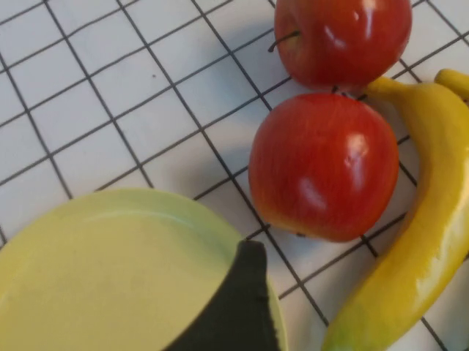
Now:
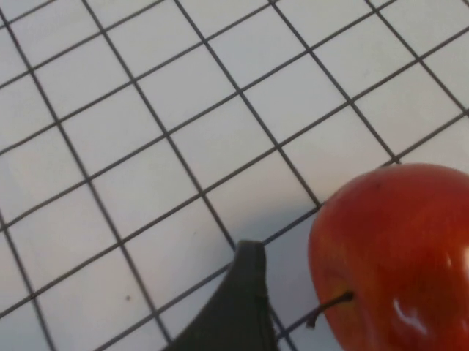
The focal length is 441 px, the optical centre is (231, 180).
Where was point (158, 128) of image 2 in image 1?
out of view
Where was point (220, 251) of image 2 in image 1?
[217, 48]
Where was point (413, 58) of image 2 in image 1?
out of view
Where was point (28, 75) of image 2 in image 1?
out of view
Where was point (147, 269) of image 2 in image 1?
[167, 59]
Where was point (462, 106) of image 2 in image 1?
out of view
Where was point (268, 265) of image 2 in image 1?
[249, 56]
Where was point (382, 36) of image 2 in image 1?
out of view
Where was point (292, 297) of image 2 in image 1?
[264, 74]
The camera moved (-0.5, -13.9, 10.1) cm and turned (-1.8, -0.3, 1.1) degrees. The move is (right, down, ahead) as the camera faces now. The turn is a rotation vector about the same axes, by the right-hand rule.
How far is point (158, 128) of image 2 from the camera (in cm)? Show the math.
Match in image 1: out of view, so can't triangulate
Depth ≈ 23.6 cm
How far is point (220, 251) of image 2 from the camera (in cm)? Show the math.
Match in image 1: (217, 48)
Lens distortion: small
Without the rotation = (217, 48) rotated by (1.8, 0.3, -1.1) degrees = (216, 33)
Shift in y = 33 − 251 = -218 px
Pixels from centre = 33 − 180 = -147 px
Depth = (focal length × move down − pixels from centre × move ahead) / shift = (441 × (-13.9) − (-147) × 10.1) / (-218) = (-6129.9 − (-1484.7)) / (-218) = -4645.2 / (-218) = 21.3 cm
